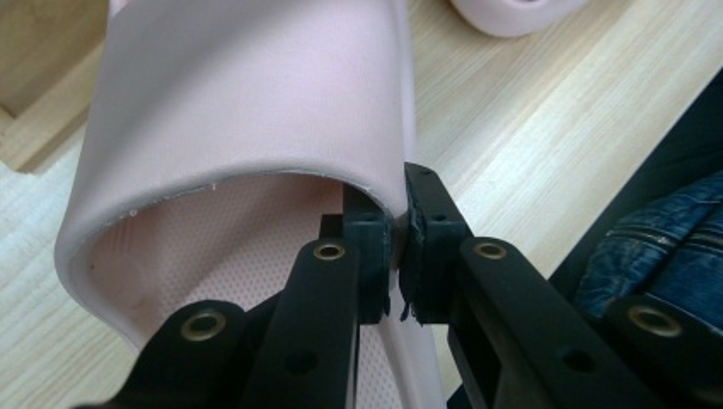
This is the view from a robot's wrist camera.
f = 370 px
point (662,213) distance from lens ... 29.9 cm
depth reading for point (19,101) ... 20.4 cm
viewer distance to point (40,212) ... 20.7 cm
sensor-to-point (423,293) distance ... 9.0 cm
